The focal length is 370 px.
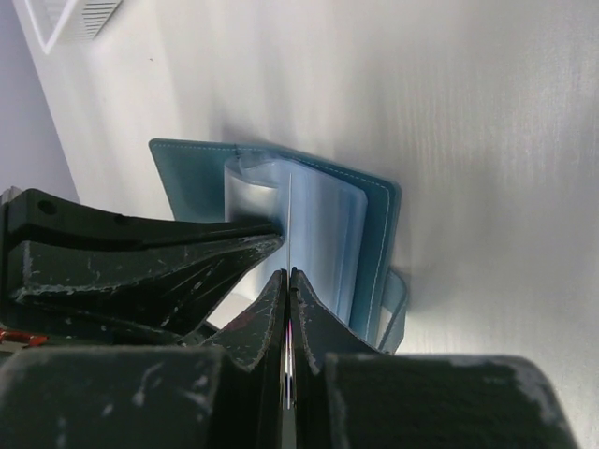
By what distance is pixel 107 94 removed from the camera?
1.217 feet

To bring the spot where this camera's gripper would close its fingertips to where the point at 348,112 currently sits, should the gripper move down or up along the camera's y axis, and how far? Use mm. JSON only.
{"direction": "up", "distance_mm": 69}

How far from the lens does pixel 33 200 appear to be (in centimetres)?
15.2

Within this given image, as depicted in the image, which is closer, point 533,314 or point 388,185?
point 533,314

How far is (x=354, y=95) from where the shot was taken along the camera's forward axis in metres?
0.150

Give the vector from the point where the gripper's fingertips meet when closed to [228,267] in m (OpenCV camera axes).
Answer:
(-0.035, 0.002, 0.054)

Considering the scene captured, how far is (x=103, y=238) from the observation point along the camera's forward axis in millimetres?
165

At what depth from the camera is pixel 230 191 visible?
204 mm

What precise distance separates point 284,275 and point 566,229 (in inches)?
3.60

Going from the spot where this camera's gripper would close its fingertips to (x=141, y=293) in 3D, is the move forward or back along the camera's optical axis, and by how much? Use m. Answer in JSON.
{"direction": "forward", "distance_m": 0.028}

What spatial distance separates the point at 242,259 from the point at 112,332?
0.072 m

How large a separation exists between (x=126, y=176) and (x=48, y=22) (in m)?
0.157

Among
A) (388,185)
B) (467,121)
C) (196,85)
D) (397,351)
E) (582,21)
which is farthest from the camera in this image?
(196,85)

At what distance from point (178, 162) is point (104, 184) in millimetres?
333

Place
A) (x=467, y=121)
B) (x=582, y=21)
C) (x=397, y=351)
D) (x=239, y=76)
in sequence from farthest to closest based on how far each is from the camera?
(x=239, y=76), (x=397, y=351), (x=467, y=121), (x=582, y=21)

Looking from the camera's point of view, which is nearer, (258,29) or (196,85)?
(258,29)

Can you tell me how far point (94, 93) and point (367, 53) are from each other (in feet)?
1.220

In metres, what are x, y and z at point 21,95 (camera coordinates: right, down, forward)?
(-0.470, -0.223, 0.614)

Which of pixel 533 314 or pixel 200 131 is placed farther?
pixel 200 131

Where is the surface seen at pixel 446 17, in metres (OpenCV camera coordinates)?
(0.047, -0.067, 0.115)

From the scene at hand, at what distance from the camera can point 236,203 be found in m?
0.207

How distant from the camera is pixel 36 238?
5.93 inches

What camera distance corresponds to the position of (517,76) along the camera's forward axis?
0.348ft

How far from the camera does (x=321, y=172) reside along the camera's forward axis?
6.78 inches

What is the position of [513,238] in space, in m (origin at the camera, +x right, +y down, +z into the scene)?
(0.071, 0.003, 0.121)

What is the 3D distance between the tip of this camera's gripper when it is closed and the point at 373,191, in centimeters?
5.0

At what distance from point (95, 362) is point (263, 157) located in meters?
0.171
